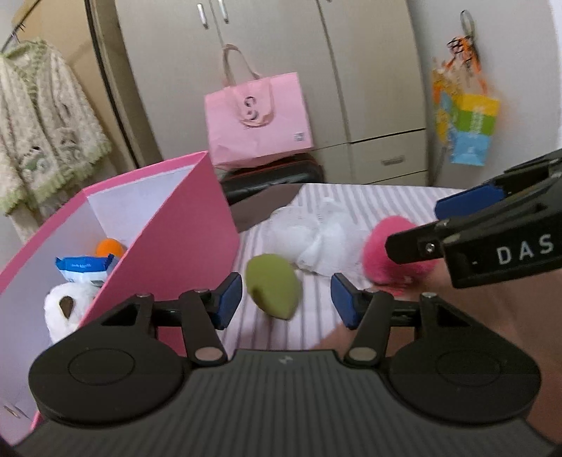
Please provide the camera-relative position of the green sponge egg as an (x, y, z) triple in m, using the convention x right, y down, z forward. [-0.008, 0.048, 0.195]
Where would the orange ball be in the camera's coordinate system (x right, y down, z forward)? Give x, y, z in m. [-0.229, 0.038, 0.287]
